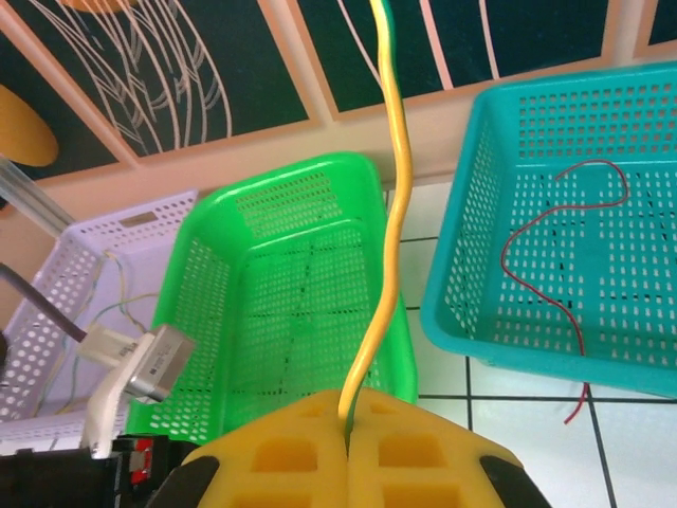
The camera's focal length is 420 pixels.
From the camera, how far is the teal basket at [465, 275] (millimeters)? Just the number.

398

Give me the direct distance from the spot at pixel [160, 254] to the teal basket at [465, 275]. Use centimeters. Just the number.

50.0

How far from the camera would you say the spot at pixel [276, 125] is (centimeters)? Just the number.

58.8

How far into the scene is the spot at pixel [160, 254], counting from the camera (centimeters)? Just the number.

68.0

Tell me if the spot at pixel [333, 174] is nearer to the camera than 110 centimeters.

Yes

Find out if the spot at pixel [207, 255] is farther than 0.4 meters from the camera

Yes

